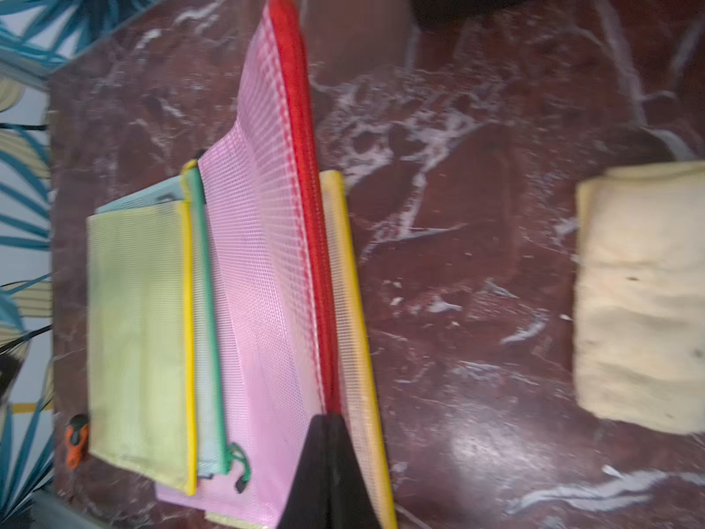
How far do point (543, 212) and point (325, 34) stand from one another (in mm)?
258

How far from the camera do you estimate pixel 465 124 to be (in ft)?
0.845

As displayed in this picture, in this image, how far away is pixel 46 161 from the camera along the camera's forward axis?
1.742 ft

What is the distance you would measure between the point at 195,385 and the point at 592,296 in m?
0.397

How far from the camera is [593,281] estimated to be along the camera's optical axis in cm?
21.4

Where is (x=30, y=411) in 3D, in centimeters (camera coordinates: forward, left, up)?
(49.0, 59.0, -25.2)

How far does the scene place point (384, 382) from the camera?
0.279m

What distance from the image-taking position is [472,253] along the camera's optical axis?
25.6cm

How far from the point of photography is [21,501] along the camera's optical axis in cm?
47.3

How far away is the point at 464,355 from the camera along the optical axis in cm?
25.7

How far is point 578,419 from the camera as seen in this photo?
0.765ft

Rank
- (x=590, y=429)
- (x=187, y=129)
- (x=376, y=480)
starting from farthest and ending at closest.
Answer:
(x=187, y=129)
(x=376, y=480)
(x=590, y=429)

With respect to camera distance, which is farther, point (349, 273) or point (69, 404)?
point (69, 404)

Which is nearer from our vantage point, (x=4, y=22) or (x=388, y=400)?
(x=388, y=400)

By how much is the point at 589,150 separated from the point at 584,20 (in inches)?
3.51

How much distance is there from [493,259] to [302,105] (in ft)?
0.695

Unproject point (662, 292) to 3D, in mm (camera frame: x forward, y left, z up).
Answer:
(198, -185, -15)

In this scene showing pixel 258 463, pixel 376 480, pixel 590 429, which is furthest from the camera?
pixel 258 463

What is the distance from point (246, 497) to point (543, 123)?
0.443 meters

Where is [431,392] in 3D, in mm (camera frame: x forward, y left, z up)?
(265, -67, -102)

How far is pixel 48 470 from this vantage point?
1.663ft

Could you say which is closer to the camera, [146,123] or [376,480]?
[376,480]

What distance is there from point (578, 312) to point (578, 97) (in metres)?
0.146
